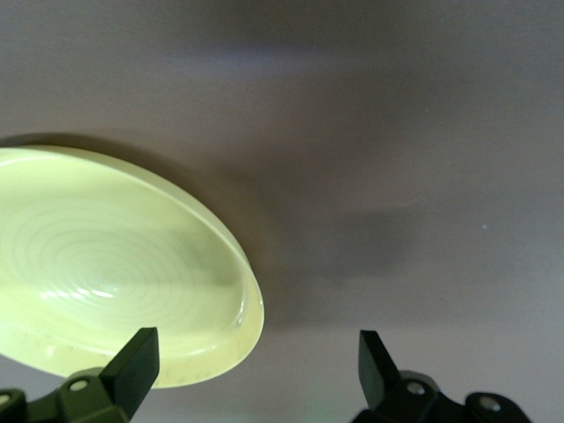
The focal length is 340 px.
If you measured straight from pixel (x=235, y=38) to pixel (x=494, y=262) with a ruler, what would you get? approximately 170 mm
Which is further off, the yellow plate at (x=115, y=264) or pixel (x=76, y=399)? the yellow plate at (x=115, y=264)
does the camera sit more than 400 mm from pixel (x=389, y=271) no
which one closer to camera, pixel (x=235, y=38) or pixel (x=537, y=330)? pixel (x=235, y=38)
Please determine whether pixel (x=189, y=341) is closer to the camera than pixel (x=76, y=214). no
